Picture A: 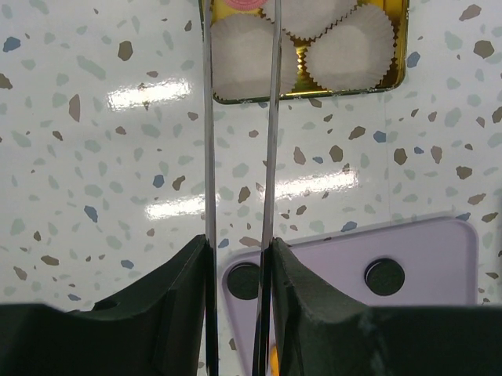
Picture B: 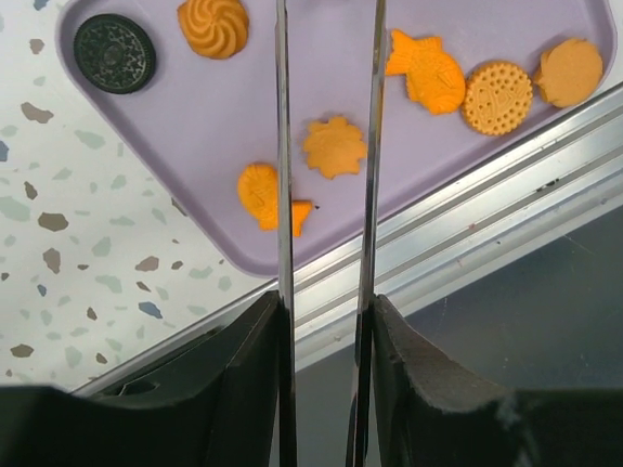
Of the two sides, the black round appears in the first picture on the right.
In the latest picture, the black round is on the left.
